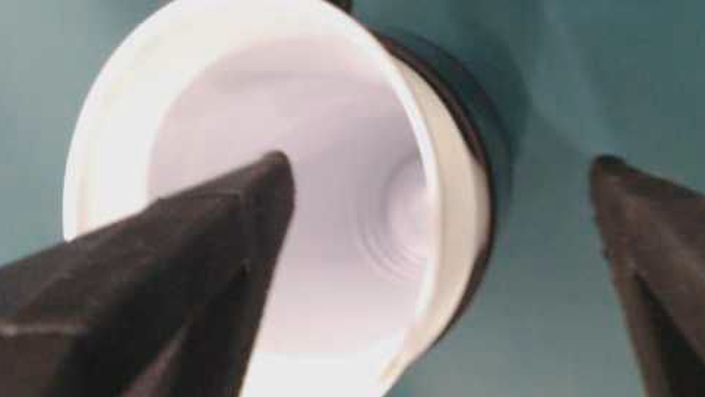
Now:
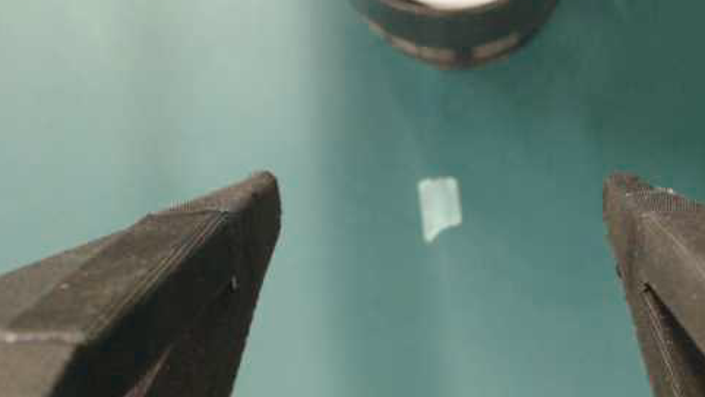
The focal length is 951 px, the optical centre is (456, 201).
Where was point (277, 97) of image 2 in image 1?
hidden
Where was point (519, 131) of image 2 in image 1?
[512, 336]
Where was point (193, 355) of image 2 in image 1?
on the gripper
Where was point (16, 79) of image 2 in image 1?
out of view
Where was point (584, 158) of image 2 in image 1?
[595, 348]
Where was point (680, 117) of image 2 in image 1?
hidden
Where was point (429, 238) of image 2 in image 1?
out of view
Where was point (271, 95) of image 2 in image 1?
hidden
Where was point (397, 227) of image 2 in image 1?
out of view
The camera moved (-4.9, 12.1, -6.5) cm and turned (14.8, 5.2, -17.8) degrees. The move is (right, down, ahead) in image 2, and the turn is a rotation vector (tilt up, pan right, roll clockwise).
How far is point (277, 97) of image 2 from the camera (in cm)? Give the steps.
Same point in image 1: hidden, so can't triangulate
Depth by eye ≈ 30.7 cm
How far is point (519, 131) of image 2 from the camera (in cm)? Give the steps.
Same point in image 1: (512, 336)
Lens distortion: small
With the camera's turn undone = (512, 336) rotated by (-14.8, -5.2, 17.8) degrees = (340, 597)
Parallax in y = 597 − 131 = 466 px
Pixels from centre = 597 − 201 = 396 px
Depth = (focal length × move down − pixels from centre × move ahead) / parallax = (951 × 12.1 − 396 × (-6.5)) / 466 = (11507.1 − (-2574)) / 466 = 14081.1 / 466 = 30.2 cm
